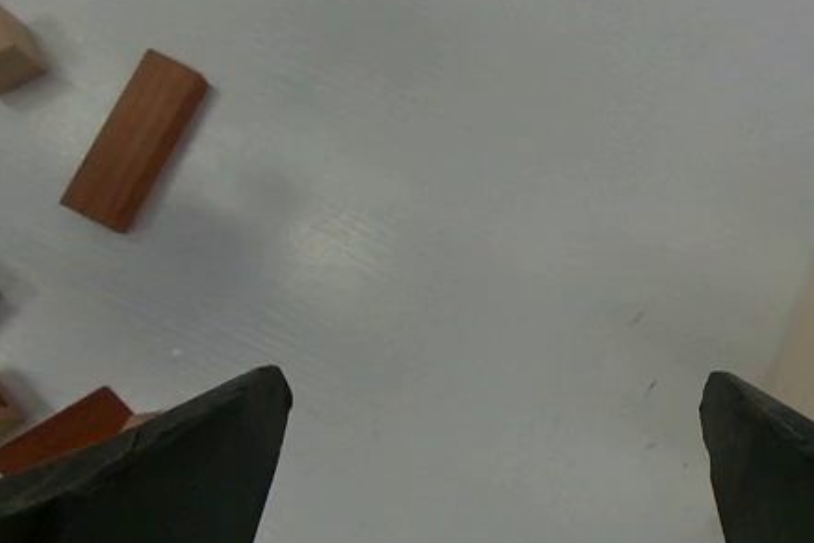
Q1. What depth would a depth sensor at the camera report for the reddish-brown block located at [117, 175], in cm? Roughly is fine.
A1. 35 centimetres

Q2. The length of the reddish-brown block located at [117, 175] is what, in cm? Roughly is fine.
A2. 9 centimetres

